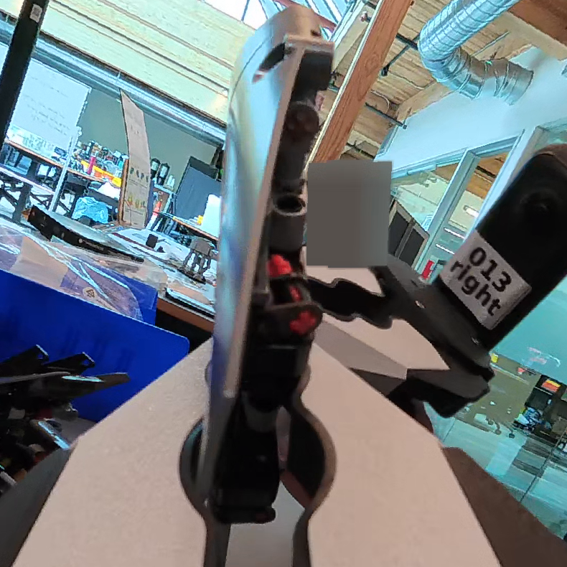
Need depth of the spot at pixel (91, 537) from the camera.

0.07 meters.

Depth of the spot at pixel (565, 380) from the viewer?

3.85 meters.

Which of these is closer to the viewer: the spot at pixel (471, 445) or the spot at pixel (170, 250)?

The spot at pixel (170, 250).

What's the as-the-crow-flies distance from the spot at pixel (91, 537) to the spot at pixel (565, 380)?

4.28 meters.

